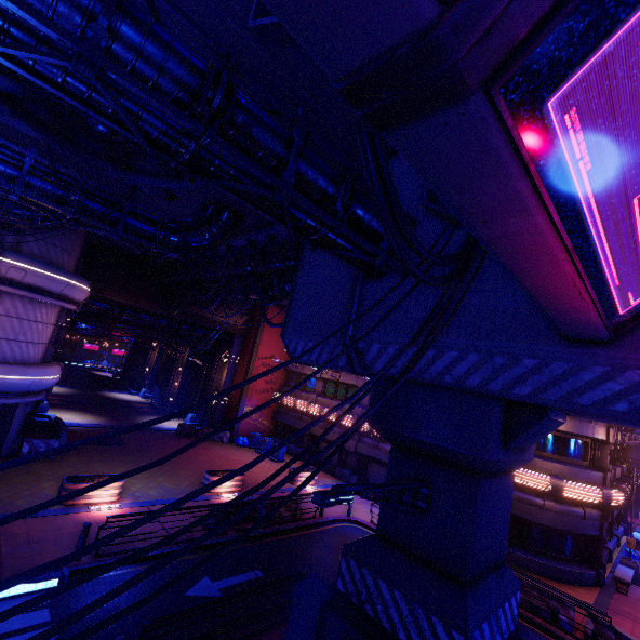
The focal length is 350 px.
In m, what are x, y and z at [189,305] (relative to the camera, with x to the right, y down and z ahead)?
(-10.81, -1.25, 28.68)

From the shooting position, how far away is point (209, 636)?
9.40 metres

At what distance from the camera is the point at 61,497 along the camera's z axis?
1703 millimetres

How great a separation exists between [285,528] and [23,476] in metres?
11.9

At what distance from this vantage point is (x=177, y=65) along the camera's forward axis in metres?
3.94

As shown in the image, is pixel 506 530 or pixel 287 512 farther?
pixel 287 512

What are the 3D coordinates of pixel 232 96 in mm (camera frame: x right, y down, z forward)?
(-1099, -2824, 4302)

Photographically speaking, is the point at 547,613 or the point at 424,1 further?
the point at 547,613

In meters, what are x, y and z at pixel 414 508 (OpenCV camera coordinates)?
(1.84, 3.66, 6.81)

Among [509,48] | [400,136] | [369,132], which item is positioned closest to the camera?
[509,48]

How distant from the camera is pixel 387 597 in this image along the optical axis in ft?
22.0

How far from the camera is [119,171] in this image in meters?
10.1

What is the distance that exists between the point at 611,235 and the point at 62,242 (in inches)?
815

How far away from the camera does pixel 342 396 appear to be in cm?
2796

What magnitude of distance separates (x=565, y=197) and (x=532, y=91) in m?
0.93

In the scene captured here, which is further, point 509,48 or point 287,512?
point 287,512

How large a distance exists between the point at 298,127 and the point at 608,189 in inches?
160

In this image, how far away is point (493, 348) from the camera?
5.71m

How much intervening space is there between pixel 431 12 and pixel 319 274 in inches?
403

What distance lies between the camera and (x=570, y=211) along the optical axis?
2.35 meters

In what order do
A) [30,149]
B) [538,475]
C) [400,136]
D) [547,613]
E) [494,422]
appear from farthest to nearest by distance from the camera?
[538,475]
[547,613]
[30,149]
[494,422]
[400,136]

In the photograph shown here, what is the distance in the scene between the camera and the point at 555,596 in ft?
44.5

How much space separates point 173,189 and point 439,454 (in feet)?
32.7
